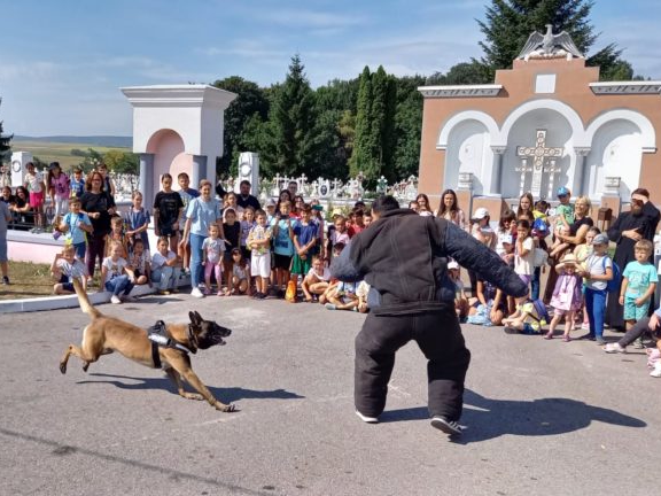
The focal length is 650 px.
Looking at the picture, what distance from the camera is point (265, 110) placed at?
53.1m

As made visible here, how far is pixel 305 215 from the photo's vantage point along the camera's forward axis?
10.3m

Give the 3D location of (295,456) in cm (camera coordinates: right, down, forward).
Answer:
(-24, 145, 449)

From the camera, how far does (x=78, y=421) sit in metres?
4.88

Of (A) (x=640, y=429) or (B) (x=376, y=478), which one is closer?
(B) (x=376, y=478)

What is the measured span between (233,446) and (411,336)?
153 cm

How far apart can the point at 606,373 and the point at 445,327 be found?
3073mm

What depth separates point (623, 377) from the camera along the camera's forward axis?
6931mm

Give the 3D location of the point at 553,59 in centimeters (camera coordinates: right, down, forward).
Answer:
(866, -733, 2551)

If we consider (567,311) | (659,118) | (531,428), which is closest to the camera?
(531,428)

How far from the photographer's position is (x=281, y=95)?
44.8 metres

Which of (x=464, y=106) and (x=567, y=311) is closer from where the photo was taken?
(x=567, y=311)

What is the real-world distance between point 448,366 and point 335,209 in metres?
16.3

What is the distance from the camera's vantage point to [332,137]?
1915 inches

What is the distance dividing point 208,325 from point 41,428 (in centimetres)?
144

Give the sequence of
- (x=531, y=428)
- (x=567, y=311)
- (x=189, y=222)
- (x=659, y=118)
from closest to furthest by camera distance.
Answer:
(x=531, y=428) → (x=567, y=311) → (x=189, y=222) → (x=659, y=118)

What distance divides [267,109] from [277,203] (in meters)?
43.7

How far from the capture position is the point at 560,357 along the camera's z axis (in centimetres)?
761

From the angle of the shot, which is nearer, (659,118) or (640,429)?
(640,429)

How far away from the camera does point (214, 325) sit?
5.31 m

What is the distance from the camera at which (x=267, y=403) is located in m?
5.53

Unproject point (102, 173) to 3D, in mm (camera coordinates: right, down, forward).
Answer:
(-4004, -1301, 11255)

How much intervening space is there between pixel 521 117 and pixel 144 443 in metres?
24.4
